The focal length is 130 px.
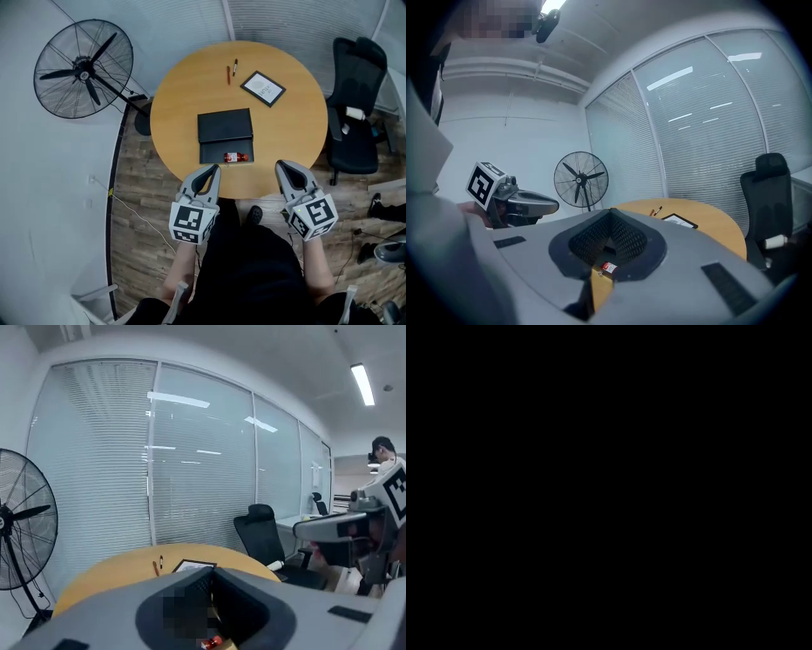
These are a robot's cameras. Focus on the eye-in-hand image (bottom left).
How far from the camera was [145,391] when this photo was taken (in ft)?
3.13

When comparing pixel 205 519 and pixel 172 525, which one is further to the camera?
pixel 205 519

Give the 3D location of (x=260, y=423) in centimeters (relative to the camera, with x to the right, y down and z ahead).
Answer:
(69.3, -80.6, 146.8)

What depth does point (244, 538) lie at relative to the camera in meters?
1.05

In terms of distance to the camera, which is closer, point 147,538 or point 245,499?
point 147,538

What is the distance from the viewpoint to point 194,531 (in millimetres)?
1101

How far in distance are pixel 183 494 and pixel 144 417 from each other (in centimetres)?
69.3

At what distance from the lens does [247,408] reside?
139.3 centimetres

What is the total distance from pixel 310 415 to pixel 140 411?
311.5cm

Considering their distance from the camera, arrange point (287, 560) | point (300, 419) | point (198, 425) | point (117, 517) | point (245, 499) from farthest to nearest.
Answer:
1. point (300, 419)
2. point (287, 560)
3. point (245, 499)
4. point (198, 425)
5. point (117, 517)

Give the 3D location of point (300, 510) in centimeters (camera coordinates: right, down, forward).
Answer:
(162.0, 35.3, 182.4)

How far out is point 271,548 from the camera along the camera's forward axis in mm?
1058

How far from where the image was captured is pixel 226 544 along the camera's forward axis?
1227mm

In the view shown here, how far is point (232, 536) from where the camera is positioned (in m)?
1.26

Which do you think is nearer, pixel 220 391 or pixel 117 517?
pixel 117 517

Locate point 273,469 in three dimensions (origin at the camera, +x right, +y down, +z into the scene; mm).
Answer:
(888, -248, 1531)

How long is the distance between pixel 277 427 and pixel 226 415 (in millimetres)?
851

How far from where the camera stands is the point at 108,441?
2.764ft

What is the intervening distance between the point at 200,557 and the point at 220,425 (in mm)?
1170

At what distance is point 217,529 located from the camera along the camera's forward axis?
1191 millimetres

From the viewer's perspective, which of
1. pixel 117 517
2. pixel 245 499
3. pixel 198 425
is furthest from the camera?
pixel 245 499

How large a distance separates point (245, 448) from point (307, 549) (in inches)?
46.07

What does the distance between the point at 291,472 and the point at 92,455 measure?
2268 millimetres
